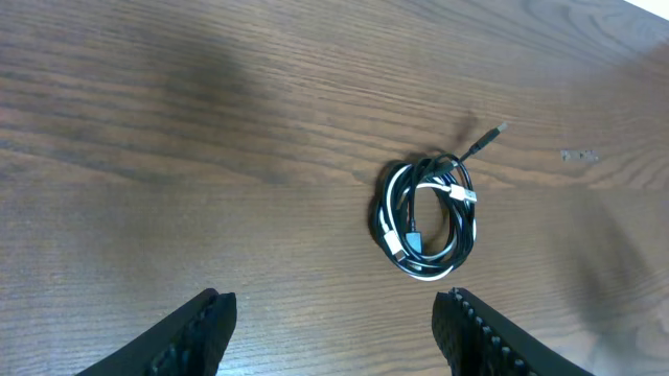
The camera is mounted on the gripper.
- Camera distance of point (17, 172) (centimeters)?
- Around 20.0 cm.
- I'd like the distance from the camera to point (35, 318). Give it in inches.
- Somewhere near 7.5 in.
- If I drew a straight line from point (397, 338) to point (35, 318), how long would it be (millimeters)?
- Just about 247 mm.
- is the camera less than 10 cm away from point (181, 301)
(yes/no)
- no
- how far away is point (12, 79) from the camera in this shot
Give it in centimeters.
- It's about 20.7 cm away.
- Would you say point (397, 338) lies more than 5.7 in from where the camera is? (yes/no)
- yes
